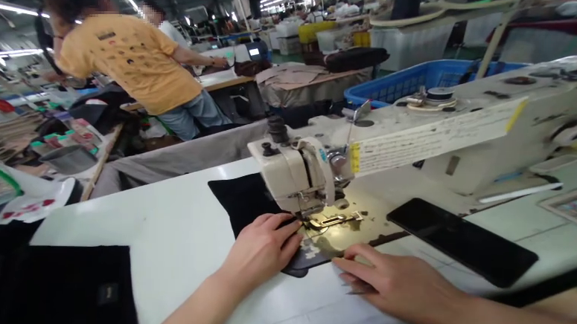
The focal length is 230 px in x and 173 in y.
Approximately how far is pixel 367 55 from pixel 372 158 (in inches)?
62.19

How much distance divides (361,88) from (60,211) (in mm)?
1233

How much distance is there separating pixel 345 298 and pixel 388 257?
0.297ft

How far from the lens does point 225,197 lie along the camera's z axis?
48.0 cm

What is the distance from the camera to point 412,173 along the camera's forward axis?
0.465m

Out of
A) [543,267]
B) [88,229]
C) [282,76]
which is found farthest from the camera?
[282,76]

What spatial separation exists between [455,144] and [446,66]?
53.15 inches

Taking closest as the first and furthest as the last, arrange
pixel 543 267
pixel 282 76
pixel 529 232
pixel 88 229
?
pixel 543 267, pixel 529 232, pixel 88 229, pixel 282 76

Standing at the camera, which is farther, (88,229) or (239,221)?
(88,229)

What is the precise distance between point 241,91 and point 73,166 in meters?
1.357

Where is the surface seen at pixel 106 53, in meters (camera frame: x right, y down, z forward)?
(-0.860, -0.670, 1.125)

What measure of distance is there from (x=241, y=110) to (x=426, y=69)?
1.398m

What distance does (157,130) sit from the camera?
1575 mm

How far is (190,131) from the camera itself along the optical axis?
1.636 meters

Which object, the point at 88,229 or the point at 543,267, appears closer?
the point at 543,267

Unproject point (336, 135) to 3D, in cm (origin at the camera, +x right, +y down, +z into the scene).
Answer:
(5.1, -3.7, 25.3)

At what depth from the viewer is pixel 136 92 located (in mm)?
1324

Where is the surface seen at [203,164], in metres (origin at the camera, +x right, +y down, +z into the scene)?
(-0.396, 0.020, 1.072)

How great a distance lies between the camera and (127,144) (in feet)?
4.643

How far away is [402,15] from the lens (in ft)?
1.569

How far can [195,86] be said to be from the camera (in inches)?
54.85

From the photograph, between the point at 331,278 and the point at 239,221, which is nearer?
the point at 331,278

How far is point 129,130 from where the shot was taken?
153.7cm
